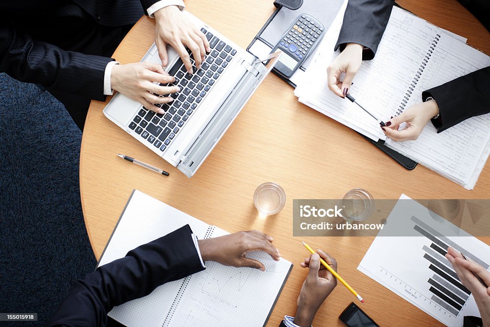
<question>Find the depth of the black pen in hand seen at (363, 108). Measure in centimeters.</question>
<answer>120.9 cm</answer>
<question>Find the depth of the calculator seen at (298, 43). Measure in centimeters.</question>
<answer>122.4 cm</answer>
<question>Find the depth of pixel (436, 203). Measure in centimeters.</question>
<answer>120.1 cm</answer>
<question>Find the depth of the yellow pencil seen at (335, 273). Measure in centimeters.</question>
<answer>113.8 cm</answer>
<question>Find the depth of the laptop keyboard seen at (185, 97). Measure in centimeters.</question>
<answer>118.7 cm</answer>
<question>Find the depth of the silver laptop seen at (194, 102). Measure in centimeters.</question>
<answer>118.4 cm</answer>
